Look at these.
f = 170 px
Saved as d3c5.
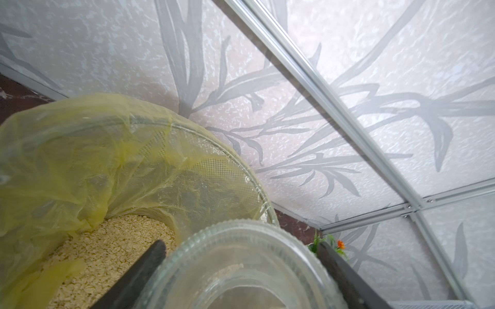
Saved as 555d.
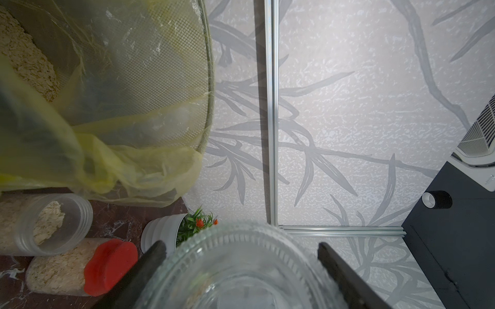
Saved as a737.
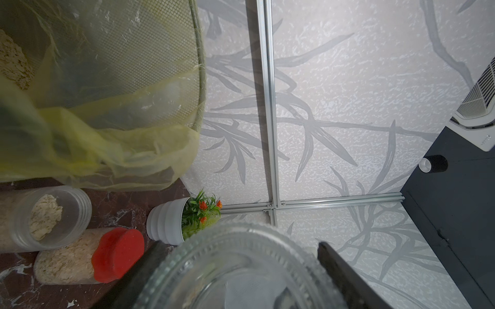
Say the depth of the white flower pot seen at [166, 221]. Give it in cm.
46.8
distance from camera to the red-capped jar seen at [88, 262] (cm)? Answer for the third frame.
24.0
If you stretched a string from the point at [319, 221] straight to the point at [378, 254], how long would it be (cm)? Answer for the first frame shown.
23.5
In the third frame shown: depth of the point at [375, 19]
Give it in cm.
38.8
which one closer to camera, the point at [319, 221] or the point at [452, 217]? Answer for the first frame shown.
point at [452, 217]
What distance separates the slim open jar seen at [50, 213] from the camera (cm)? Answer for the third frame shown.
22.6
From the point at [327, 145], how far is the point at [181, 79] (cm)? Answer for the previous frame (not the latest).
48.2
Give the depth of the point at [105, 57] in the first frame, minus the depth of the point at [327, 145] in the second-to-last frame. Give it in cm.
-23.2
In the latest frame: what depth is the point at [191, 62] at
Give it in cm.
23.7
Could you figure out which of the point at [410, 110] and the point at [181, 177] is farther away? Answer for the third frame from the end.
point at [410, 110]
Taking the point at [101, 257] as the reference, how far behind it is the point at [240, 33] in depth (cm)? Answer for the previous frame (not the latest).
15.9
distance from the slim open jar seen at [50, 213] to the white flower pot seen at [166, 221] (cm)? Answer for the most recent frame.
26.5
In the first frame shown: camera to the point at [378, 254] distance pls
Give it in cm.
68.0
